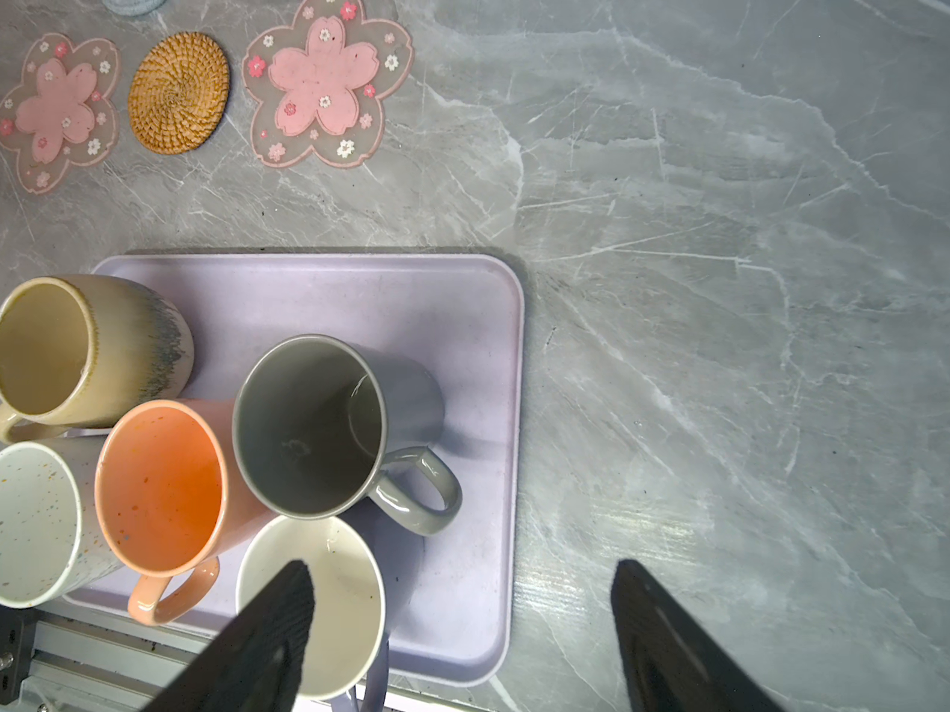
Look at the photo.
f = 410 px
Suppose the pink flower coaster located at column 324, row 66 gets flicked horizontally so it crosses the whole picture before leaving. Does it go left or right?
(a) left
(b) right
-> b
Seen from the camera, would moving rightward make the gripper's sideways miss of the grey mug worse?
(a) no
(b) yes
-> b
Suppose the left side of the image were blacked out. Would the pink flower coaster located at column 324, row 66 be hidden?
(a) yes
(b) no
-> a
